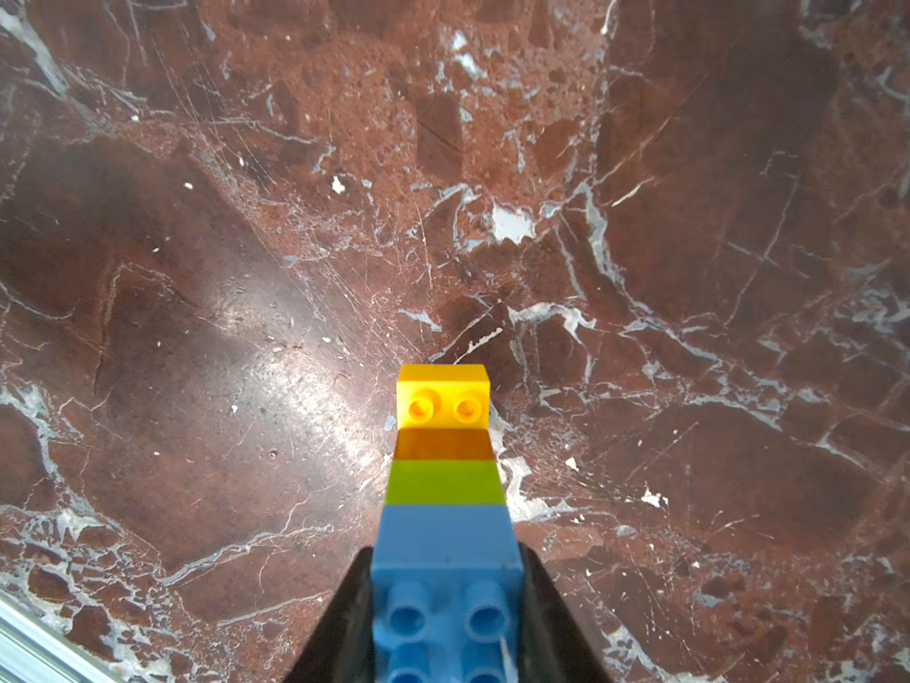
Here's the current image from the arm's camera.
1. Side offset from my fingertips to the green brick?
0.5 cm left
